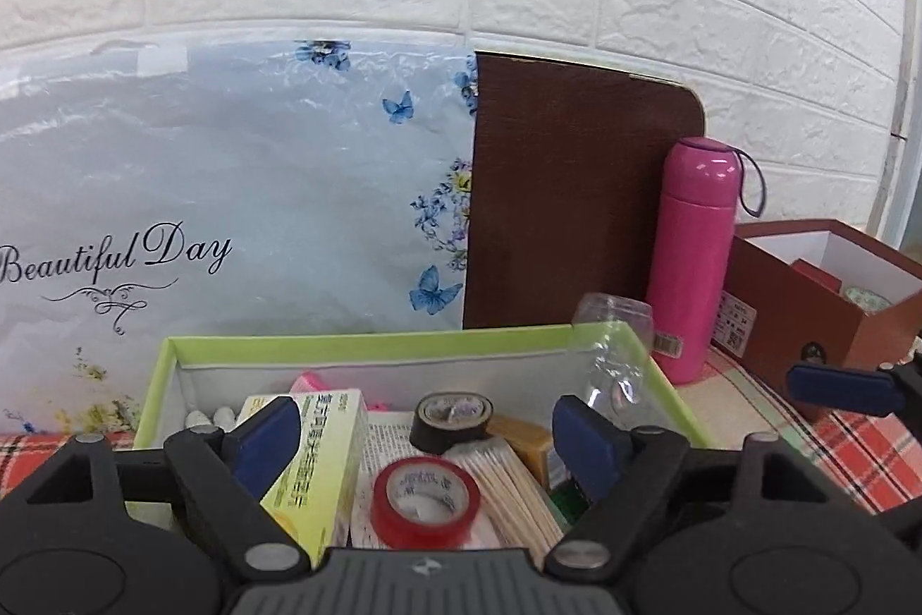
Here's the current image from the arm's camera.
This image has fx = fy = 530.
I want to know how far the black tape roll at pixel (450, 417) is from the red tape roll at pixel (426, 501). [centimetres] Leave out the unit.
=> 6.0
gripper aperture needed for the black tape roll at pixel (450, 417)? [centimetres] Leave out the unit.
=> 3.8
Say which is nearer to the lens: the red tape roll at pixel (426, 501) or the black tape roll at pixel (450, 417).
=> red tape roll
